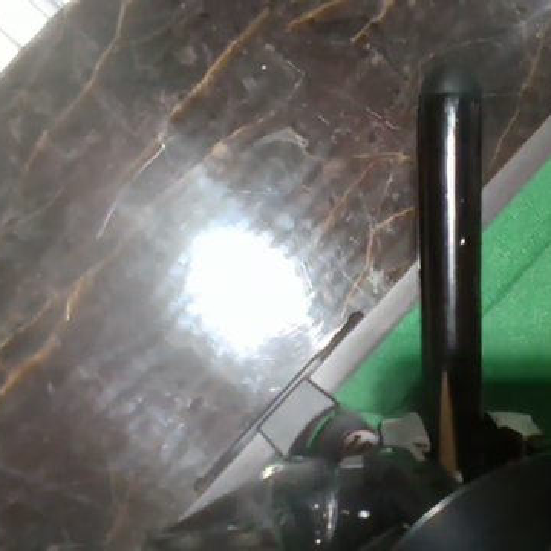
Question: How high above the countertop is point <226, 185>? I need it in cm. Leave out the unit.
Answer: 0.0

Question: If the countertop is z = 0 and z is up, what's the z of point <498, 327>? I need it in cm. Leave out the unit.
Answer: 5.9

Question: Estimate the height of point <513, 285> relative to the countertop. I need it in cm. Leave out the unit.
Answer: 6.0

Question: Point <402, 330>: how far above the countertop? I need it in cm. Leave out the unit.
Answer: 7.6

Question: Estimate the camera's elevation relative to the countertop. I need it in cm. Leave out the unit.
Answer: 29.4

